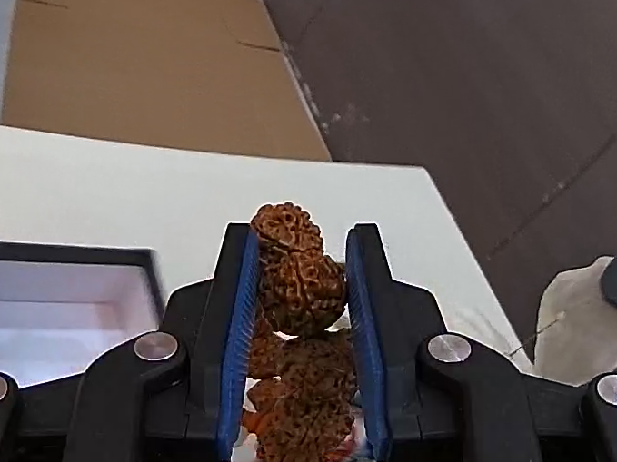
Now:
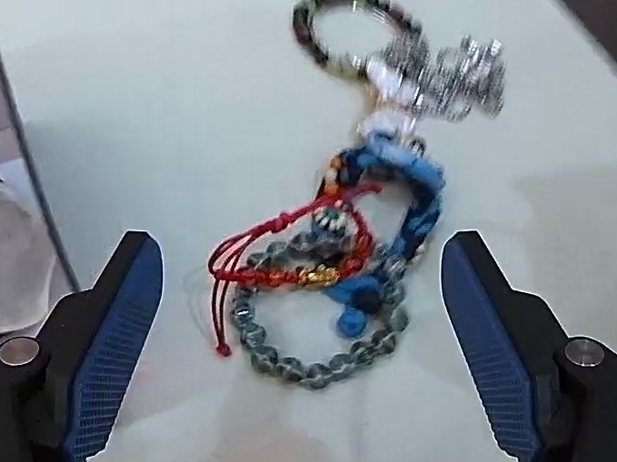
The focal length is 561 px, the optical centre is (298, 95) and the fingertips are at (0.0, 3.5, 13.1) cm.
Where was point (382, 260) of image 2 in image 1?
[354, 458]
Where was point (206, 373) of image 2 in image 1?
out of view
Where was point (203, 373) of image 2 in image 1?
out of view
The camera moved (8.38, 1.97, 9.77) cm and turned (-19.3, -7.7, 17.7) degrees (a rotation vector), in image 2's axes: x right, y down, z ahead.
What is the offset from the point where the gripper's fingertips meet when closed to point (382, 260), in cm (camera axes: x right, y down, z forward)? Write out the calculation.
Same point in image 1: (354, 458)
Lens distortion: too large to triangulate
Estimated depth ≈ 20.4 cm
Right of the camera ≈ 3.2 cm
Down from the camera ≈ 6.3 cm
From the fingertips = (right, down, depth) − fingertips = (3.2, 6.3, 20.4) − (0.0, 3.5, 13.1) = (3.2, 2.8, 7.3) cm
Between the fingers? no
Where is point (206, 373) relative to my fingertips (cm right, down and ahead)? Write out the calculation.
Same point in image 1: out of view, so can't triangulate
Estimated depth ≈ 17.6 cm
Right of the camera ≈ -3.2 cm
Down from the camera ≈ 9.7 cm
From the fingertips = (right, down, depth) − fingertips = (-3.2, 9.7, 17.6) − (0.0, 3.5, 13.1) = (-3.2, 6.2, 4.5) cm
Between the fingers? no
